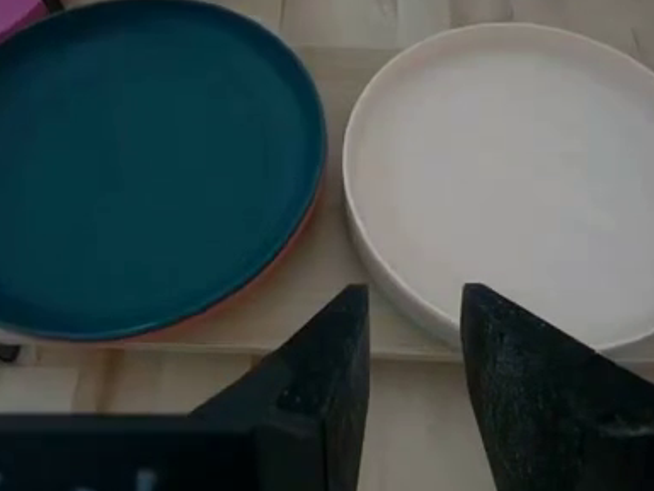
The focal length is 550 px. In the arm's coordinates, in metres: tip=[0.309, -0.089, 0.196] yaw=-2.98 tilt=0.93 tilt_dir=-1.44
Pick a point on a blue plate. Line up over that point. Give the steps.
Blue plate: at (114, 164)
Going straight down, the gripper lands at: (379, 474)
Error right in the image ~ -0.144 m
Error up in the image ~ 0.142 m
Image right, in the arm's axes = (cos(yaw), sin(yaw)) = (cos(-2.98), sin(-2.98)) = (-0.987, -0.161)
Image up, in the arm's axes = (-sin(yaw), cos(yaw)) = (0.161, -0.987)
Move = error right * image right + error up * image up = -0.144 * (-0.987, -0.161) + 0.142 * (0.161, -0.987) = (0.165, -0.117) m
New position = tip + move = (0.309, -0.089) + (0.165, -0.117) = (0.474, -0.206) m
Distance to move = sqrt(0.165**2 + (-0.117)**2) = 0.202 m
Lined up before the move (within 0.02 m)? 0.202 >= 0.02, so no
